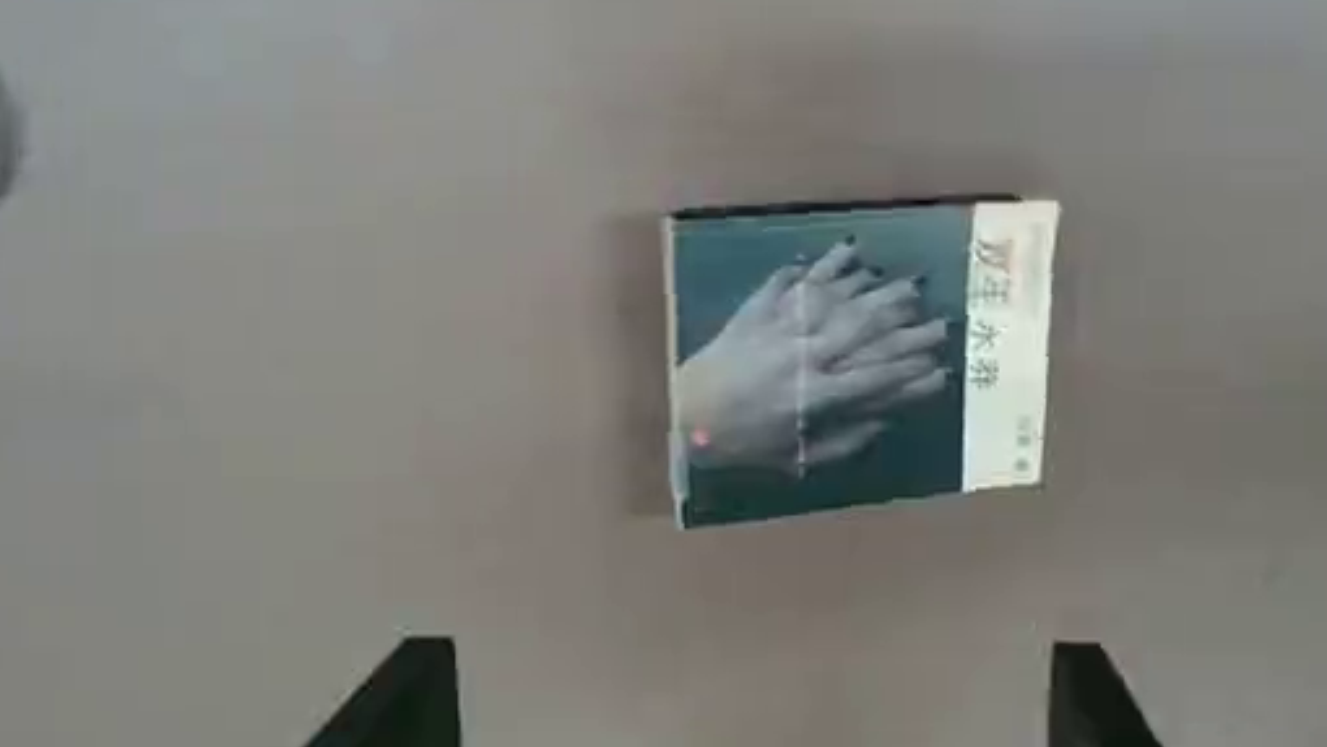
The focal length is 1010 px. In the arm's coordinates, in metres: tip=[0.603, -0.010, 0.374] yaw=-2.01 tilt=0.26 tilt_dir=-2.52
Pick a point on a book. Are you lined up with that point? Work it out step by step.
Book: at (857, 342)
Where the gripper would land: (637, 247)
Gap right in the image ~ 0.109 m
Gap up in the image ~ -0.051 m
Image right, in the arm's axes = (cos(yaw), sin(yaw)) = (cos(-2.01), sin(-2.01)) = (-0.425, -0.905)
Image up, in the arm's axes = (-sin(yaw), cos(yaw)) = (0.905, -0.425)
Move = gap right * image right + gap up * image up = 0.109 * (-0.425, -0.905) + (-0.051) * (0.905, -0.425) = (-0.092, -0.077) m
Target = tip + move = (0.603, -0.010) + (-0.092, -0.077) = (0.511, -0.087) m
Distance to move = sqrt((-0.092)**2 + (-0.077)**2) = 0.120 m
Lined up (within 0.02 m)? 0.120 >= 0.02, so no
